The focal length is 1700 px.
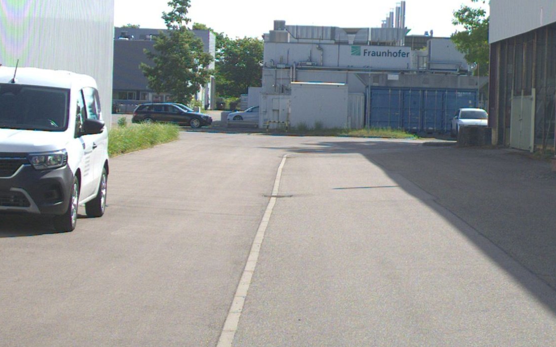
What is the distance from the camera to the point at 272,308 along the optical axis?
43.2 ft

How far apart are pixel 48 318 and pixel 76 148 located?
6.69m

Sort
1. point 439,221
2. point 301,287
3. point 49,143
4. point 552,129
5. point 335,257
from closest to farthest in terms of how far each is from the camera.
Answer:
point 301,287 < point 335,257 < point 49,143 < point 439,221 < point 552,129

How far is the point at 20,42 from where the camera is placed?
4154cm

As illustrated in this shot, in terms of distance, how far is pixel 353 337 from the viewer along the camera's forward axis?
452 inches

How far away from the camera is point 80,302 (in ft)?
42.3

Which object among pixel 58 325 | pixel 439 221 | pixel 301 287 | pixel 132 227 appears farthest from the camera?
pixel 439 221

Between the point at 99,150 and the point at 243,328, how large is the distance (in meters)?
8.15

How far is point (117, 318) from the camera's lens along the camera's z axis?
12021mm

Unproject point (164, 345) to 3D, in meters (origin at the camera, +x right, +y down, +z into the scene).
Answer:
(-0.73, 1.10, 11.02)

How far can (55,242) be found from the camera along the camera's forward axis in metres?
17.6

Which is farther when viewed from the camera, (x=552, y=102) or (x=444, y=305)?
(x=552, y=102)

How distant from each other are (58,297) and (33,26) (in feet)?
101

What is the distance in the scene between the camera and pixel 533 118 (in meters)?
57.9

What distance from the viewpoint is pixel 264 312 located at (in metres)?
12.8

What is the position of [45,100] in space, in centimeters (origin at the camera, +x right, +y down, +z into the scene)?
(-279, -87, 2051)

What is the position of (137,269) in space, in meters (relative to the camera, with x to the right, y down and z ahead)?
(-1.26, 0.86, 15.37)

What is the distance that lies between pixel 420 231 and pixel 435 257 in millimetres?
3343

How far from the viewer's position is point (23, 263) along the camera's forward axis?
1531 centimetres

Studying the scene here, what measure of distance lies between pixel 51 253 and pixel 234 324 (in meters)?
4.64

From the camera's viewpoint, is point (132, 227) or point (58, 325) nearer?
point (58, 325)

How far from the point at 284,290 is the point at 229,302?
1.16 metres

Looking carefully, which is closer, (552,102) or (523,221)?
(523,221)
